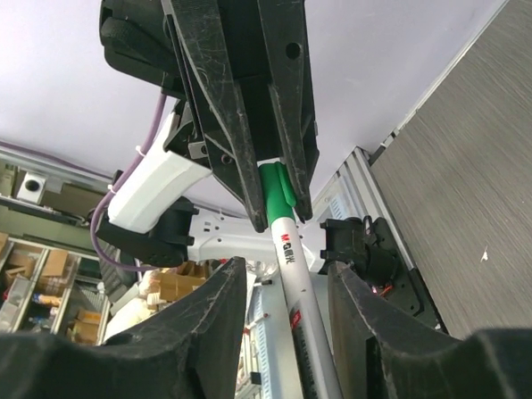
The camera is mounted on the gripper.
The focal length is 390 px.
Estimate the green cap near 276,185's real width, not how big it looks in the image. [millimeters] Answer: approximately 13 millimeters
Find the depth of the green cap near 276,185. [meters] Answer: approximately 0.172 meters
